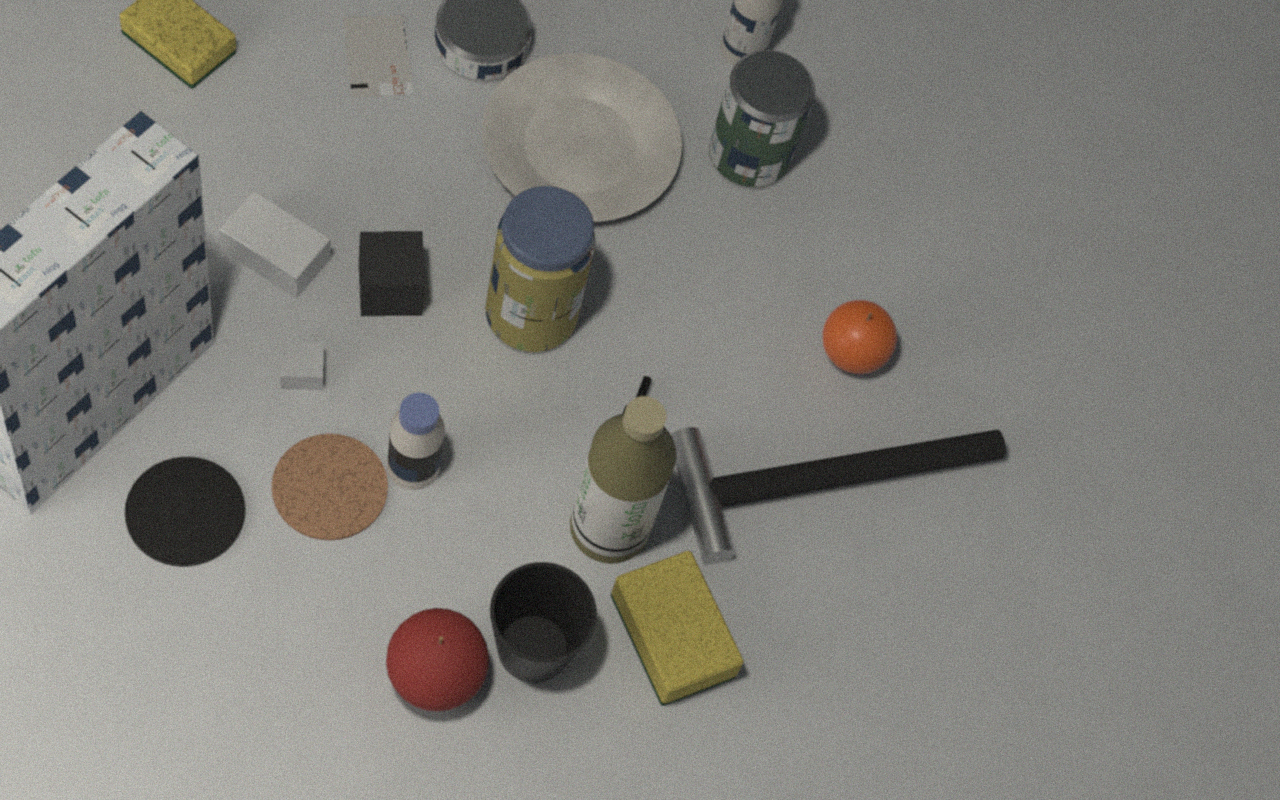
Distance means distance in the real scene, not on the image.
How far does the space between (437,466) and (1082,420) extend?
55.4 cm

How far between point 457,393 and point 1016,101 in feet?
1.985

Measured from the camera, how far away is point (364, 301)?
5.665 feet

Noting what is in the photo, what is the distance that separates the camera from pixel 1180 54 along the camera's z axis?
2.000 metres

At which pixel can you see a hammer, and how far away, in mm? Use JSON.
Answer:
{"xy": [807, 477], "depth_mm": 1712}

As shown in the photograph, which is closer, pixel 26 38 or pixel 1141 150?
pixel 26 38

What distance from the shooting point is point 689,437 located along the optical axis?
5.615 feet

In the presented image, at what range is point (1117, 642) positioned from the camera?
1.712 meters

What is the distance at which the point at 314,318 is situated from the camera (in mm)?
1742

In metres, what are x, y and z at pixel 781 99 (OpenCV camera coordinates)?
(0.119, -0.252, 1.774)

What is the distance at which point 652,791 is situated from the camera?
1.600m

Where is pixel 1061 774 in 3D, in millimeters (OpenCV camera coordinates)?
(330, 293, 1654)

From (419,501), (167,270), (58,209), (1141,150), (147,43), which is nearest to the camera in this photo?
(58,209)

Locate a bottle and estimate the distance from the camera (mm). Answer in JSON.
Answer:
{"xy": [415, 442], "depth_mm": 1616}

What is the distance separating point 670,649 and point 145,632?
0.398 m

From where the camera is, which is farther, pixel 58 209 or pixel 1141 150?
pixel 1141 150

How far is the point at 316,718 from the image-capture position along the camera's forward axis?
1589 mm

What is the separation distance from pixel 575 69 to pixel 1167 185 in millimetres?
550

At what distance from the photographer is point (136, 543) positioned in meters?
1.627
